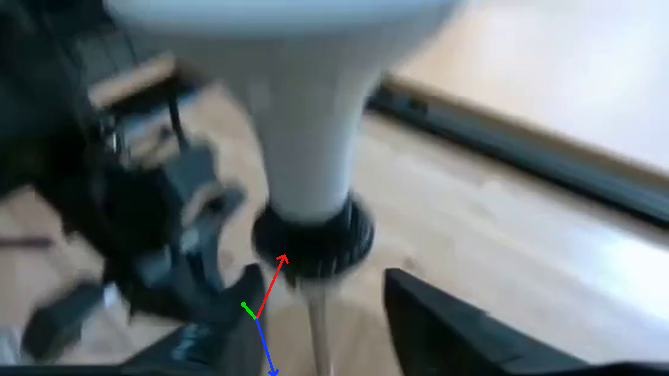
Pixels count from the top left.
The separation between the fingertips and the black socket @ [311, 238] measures 1.8 inches.
